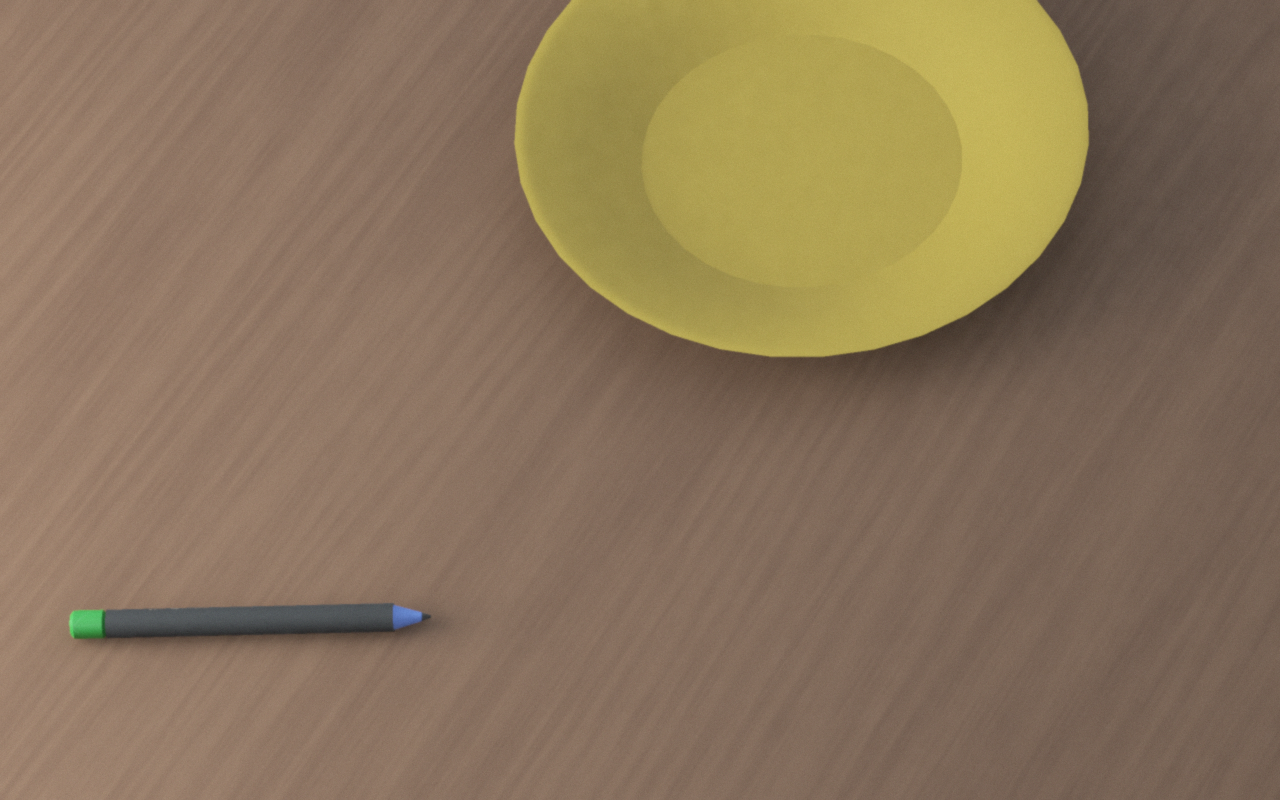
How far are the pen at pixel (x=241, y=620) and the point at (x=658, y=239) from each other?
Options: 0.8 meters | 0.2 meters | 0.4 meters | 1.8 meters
0.2 meters
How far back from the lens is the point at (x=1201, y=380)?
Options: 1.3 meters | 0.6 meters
1.3 meters
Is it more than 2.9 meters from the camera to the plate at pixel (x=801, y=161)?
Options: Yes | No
No
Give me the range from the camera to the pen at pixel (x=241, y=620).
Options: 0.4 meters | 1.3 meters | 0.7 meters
1.3 meters
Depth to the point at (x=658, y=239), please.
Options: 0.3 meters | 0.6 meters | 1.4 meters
1.4 meters
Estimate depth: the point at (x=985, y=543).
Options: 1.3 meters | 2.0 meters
1.3 meters
